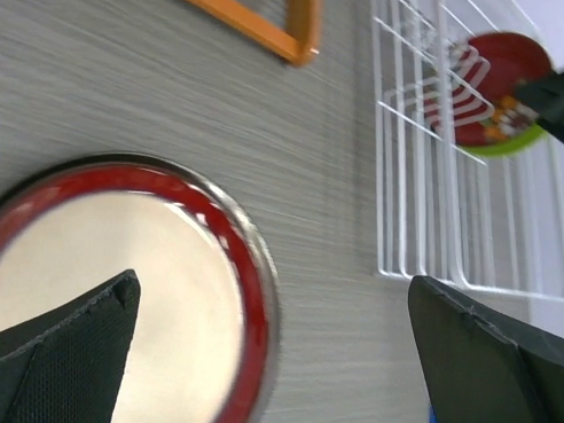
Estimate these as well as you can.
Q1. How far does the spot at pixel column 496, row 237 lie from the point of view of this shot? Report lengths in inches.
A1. 28.3 in

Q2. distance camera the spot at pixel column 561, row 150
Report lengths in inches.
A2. 34.8 in

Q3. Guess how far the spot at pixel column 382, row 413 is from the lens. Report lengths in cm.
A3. 45.6 cm

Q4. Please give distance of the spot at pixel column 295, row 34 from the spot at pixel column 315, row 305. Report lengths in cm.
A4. 25.9 cm

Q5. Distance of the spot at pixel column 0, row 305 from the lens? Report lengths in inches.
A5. 9.5 in

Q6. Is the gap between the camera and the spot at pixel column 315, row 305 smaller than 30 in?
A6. yes

